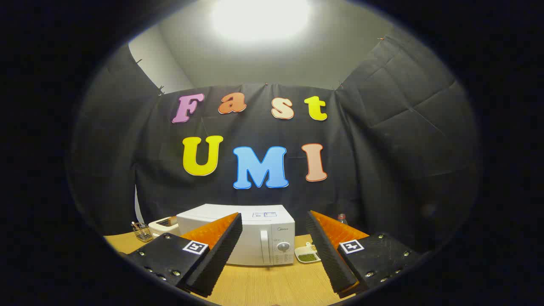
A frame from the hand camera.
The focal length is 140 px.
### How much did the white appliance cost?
The photo doesn't show its price, so I can't tell.

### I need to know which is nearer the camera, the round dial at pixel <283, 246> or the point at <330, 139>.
round dial at pixel <283, 246>

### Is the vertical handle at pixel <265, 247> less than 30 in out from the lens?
Yes

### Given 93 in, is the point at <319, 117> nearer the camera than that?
Yes

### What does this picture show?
A fisheye view shows gripper jaws in front of a white microwave on a wooden surface, with colorful letters spelling "Fast UMI" on a black cloth behind it.

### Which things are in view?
Gripper jaws, a white microwave, colorful letters, black cloth, a wooden surface, a bright light.

